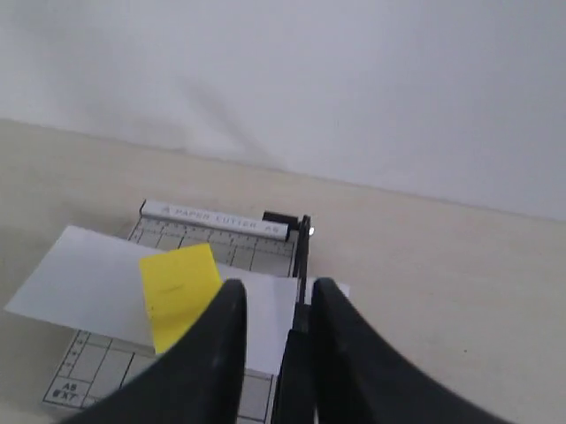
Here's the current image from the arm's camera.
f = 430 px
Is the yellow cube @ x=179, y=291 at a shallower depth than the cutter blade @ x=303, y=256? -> Yes
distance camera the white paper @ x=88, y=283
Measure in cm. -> 41.2 cm
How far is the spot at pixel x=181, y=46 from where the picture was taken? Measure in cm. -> 50.1 cm
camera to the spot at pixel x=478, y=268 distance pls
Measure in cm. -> 51.1 cm
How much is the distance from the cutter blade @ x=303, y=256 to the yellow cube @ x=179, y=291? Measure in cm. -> 14.8 cm
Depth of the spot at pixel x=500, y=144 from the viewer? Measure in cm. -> 51.2 cm
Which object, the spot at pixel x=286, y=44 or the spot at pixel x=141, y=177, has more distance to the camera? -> The spot at pixel x=141, y=177
